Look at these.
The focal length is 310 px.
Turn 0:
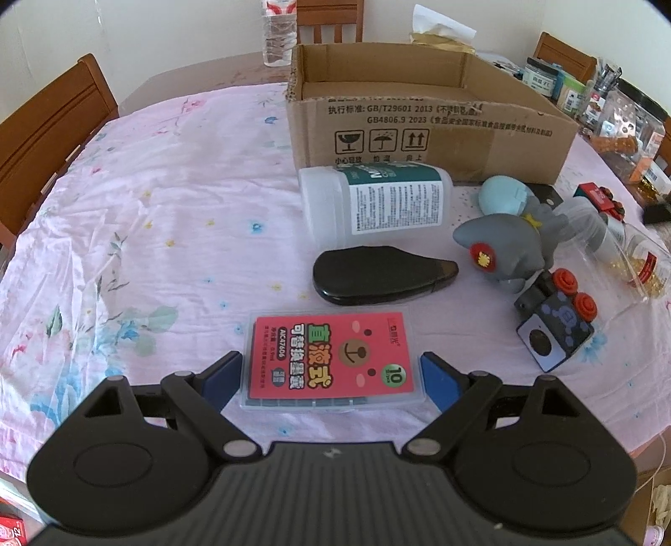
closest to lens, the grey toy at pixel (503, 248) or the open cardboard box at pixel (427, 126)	The grey toy.
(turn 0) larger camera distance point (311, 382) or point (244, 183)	Point (244, 183).
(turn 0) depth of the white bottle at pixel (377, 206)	15.7 centimetres.
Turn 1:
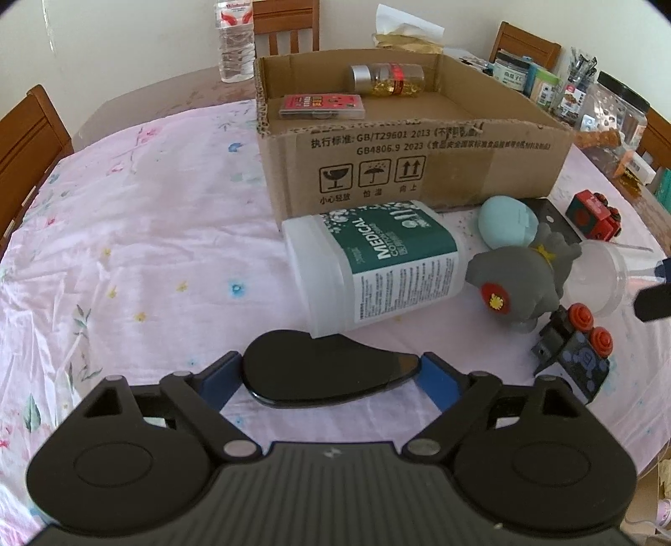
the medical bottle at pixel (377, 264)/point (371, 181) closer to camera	The medical bottle at pixel (377, 264).
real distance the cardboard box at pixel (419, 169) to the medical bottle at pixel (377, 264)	8.9 centimetres.
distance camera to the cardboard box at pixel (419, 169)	18.3 centimetres.
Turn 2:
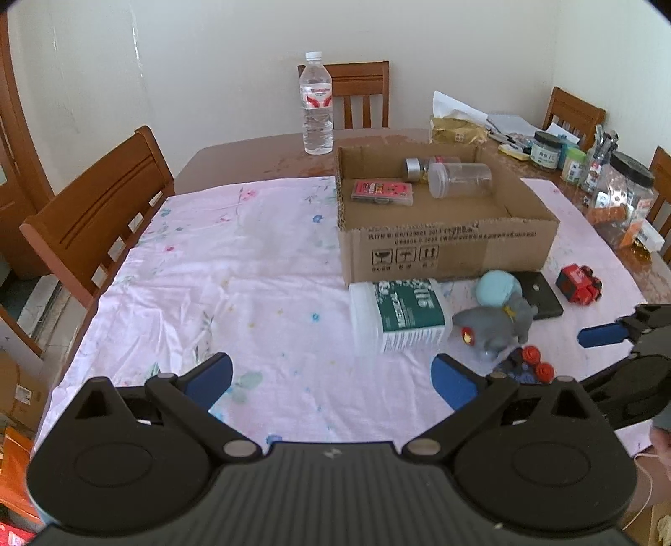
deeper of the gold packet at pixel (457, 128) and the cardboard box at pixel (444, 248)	The gold packet.
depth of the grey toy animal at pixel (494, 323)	24.0 centimetres.
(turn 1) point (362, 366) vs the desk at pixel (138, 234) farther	The desk at pixel (138, 234).
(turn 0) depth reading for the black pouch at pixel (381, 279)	17.3 centimetres.
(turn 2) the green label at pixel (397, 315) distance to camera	25.0 centimetres.
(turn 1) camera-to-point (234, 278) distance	18.6 centimetres.
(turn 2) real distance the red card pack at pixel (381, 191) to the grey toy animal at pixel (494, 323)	26.1 centimetres.
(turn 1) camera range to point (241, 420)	13.5 centimetres.
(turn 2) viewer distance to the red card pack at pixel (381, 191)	43.0 centimetres.
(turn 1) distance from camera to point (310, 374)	13.7 centimetres.
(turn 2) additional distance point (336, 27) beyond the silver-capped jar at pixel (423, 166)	53.8 centimetres.
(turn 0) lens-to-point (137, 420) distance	6.0 centimetres.
